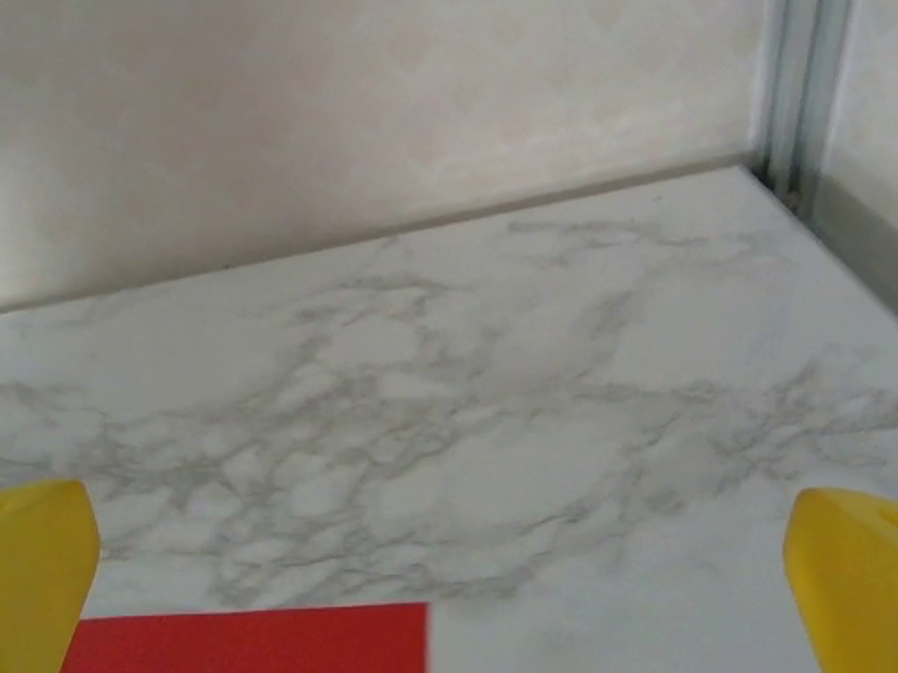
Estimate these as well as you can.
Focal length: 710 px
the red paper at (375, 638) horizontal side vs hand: left
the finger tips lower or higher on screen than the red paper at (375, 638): higher
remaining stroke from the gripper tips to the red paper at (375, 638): 11 centimetres
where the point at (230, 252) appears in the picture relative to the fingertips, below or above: above
